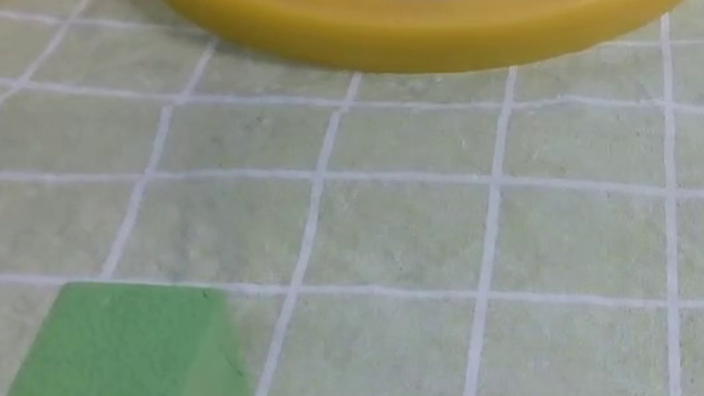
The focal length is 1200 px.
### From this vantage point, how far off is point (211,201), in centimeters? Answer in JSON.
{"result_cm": 33.8}

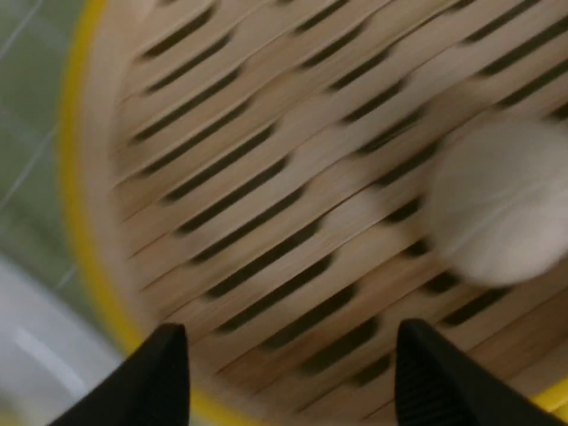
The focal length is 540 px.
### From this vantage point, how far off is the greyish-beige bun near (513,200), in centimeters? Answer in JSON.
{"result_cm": 17.2}

